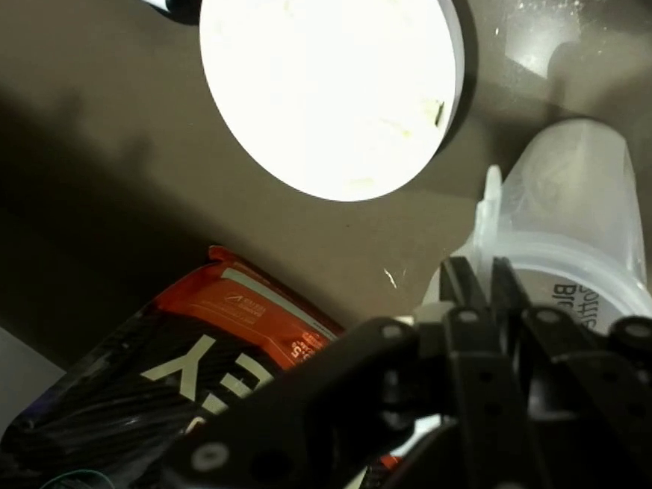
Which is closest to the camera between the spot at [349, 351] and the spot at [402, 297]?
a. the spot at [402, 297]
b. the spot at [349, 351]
b
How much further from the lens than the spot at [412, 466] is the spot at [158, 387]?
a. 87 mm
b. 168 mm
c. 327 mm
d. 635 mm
c
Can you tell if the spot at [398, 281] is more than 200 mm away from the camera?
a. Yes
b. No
a
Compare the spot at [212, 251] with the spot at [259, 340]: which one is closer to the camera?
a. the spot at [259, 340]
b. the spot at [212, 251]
a
